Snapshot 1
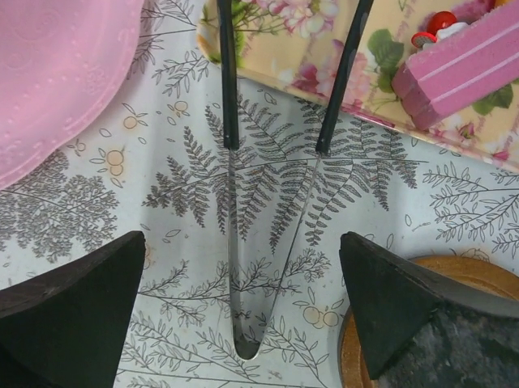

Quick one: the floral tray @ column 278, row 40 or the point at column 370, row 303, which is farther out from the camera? floral tray @ column 278, row 40
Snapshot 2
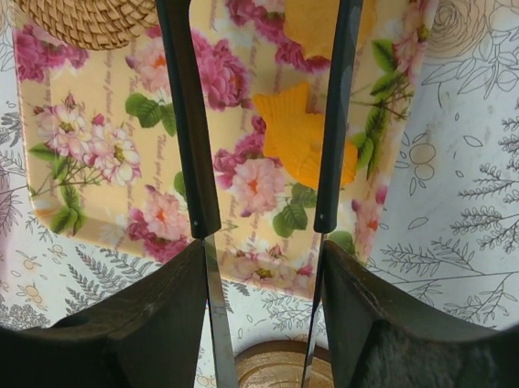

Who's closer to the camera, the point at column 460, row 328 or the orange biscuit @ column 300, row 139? point at column 460, row 328
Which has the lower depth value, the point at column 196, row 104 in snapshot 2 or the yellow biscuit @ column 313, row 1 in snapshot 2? point at column 196, row 104 in snapshot 2
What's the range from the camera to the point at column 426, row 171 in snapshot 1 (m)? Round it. 0.20
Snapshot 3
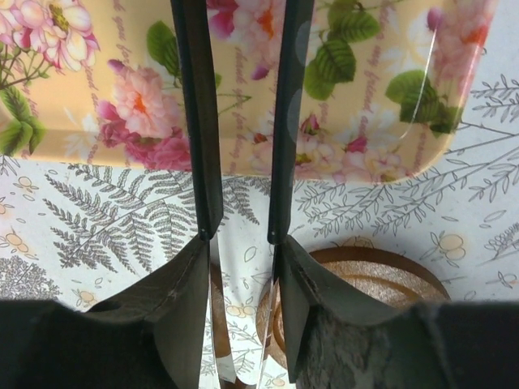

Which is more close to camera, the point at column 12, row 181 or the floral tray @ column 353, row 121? floral tray @ column 353, row 121
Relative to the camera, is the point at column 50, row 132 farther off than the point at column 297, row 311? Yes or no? yes
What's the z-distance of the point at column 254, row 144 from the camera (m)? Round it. 0.15
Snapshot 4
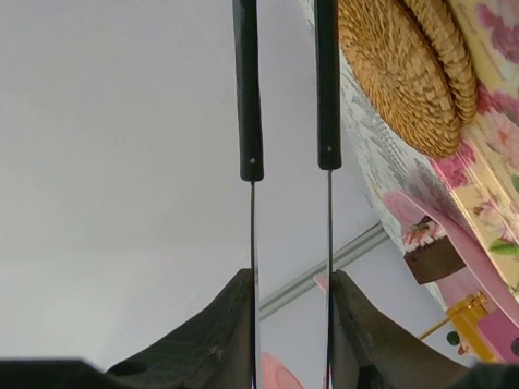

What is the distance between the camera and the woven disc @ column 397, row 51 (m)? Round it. 0.21
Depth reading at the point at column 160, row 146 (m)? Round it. 0.54
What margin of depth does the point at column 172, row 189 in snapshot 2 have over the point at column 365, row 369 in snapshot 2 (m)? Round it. 0.16
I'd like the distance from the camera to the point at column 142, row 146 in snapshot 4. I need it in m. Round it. 0.53
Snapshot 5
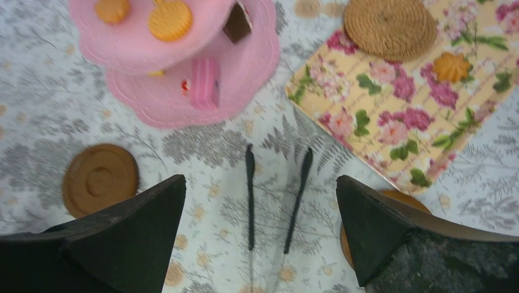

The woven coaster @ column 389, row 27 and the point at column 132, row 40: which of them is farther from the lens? woven coaster @ column 389, row 27
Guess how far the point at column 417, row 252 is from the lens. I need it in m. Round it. 0.07
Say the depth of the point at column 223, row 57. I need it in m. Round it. 0.39
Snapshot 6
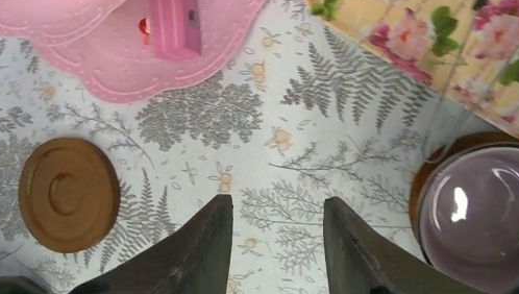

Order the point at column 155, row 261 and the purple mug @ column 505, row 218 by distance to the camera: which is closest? point at column 155, row 261
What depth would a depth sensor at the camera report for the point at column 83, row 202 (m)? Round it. 0.43
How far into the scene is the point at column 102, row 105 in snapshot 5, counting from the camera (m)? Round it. 0.40
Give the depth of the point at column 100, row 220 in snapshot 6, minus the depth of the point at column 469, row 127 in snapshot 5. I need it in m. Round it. 0.10
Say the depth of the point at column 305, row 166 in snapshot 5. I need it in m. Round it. 0.34
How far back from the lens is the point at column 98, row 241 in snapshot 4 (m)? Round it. 0.61
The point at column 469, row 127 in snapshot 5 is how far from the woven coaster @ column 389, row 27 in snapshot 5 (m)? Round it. 0.16
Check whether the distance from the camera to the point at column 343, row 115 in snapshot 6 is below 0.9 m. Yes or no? yes
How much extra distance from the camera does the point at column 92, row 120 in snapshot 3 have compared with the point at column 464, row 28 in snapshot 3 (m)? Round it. 0.05
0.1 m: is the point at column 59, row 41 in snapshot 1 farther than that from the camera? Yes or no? yes
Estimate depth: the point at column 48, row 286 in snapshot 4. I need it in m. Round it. 0.64
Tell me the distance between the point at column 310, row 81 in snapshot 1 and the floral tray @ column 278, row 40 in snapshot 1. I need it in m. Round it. 0.03
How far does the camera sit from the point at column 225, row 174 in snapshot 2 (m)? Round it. 0.23
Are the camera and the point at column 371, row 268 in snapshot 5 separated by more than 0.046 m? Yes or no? yes
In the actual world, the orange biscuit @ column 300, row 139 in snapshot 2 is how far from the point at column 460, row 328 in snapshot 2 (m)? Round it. 0.14
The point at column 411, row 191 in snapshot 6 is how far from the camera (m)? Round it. 0.34
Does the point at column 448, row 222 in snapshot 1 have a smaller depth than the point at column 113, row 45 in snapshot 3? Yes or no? no
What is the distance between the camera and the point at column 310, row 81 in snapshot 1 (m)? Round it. 0.20
